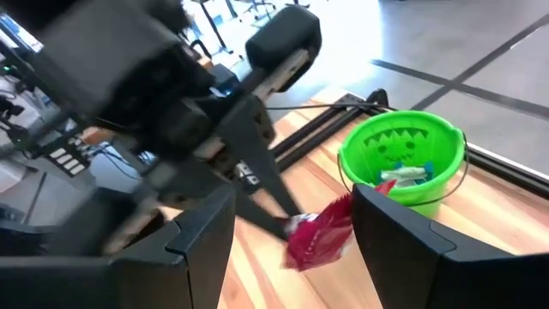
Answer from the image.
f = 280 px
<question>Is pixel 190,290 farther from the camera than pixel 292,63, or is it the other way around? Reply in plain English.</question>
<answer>Pixel 292,63 is the more distant one.</answer>
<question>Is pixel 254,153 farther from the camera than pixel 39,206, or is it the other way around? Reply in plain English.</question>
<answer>Pixel 39,206 is the more distant one.</answer>
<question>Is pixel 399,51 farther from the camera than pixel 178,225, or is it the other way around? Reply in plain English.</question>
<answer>Pixel 399,51 is the more distant one.</answer>
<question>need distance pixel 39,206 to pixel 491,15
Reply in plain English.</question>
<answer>approx 167.0 inches</answer>
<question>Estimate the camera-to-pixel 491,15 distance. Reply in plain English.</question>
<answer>Depth: 87.2 inches.</answer>
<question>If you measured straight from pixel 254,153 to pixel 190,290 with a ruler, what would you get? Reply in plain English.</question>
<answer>Close to 3.8 inches.</answer>
